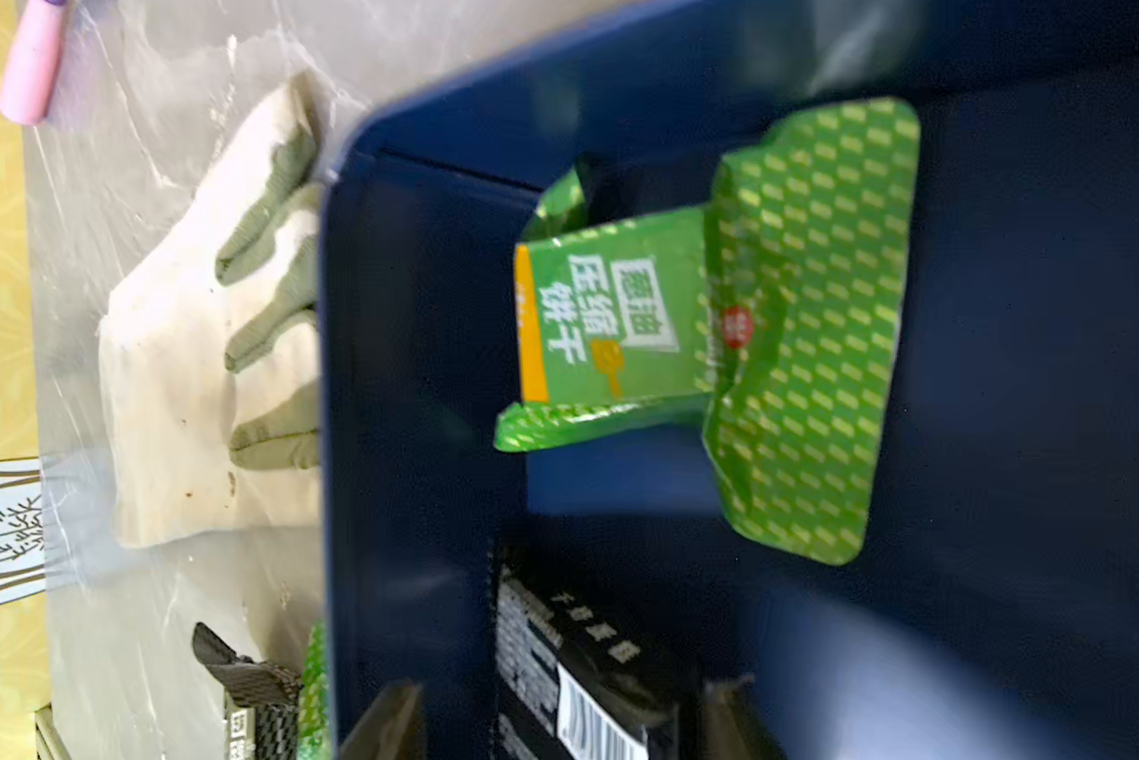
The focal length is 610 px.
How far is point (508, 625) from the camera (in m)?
0.13
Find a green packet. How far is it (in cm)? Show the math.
Pixel: (778, 267)
Opposite edges: (517, 289), (898, 335)
Apparent size = sqrt((898 - 517)**2 + (335 - 289)**2) = 384 px
Real size ~ 6.8 cm
Distance from the camera = focal length * real size / apparent size = 610 * 6.8 / 384 = 10.8 cm
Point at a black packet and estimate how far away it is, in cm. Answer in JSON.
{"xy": [598, 709], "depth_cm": 10.3}
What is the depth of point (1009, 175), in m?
0.09
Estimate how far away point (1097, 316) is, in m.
0.09
